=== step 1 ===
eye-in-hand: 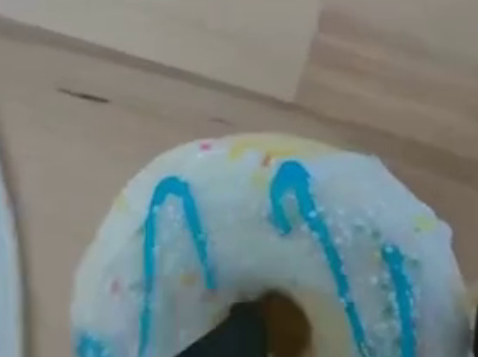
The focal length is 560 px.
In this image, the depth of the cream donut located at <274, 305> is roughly 10 centimetres.
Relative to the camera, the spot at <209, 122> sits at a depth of 13 centimetres.
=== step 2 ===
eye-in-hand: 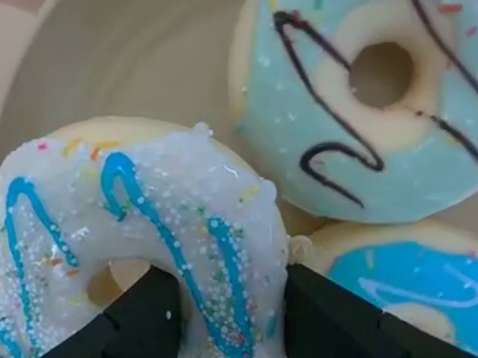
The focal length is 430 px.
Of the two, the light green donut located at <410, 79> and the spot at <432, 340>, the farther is the light green donut located at <410, 79>.
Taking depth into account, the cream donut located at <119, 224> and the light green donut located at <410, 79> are 9 centimetres apart.
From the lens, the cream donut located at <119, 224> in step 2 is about 9 centimetres away.
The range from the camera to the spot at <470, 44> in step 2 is 11 centimetres.
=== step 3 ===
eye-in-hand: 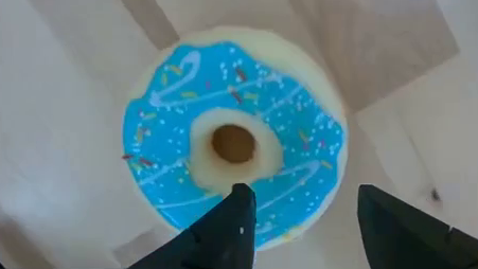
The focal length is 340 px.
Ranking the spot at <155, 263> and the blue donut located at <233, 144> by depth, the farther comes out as the blue donut located at <233, 144>.
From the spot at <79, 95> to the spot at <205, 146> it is 7 centimetres.
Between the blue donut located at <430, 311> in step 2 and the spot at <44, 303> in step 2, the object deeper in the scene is the blue donut located at <430, 311> in step 2.
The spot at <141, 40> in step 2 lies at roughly 13 centimetres from the camera.
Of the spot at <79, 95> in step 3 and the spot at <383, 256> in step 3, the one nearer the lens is the spot at <383, 256> in step 3.
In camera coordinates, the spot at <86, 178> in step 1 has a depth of 14 centimetres.
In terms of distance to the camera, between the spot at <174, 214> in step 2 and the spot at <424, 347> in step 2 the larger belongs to the spot at <174, 214> in step 2.
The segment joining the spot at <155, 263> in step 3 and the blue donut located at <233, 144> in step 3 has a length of 7 centimetres.
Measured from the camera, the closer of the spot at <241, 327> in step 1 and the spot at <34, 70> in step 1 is the spot at <241, 327> in step 1.
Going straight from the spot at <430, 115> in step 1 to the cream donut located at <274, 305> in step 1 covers 6 centimetres.
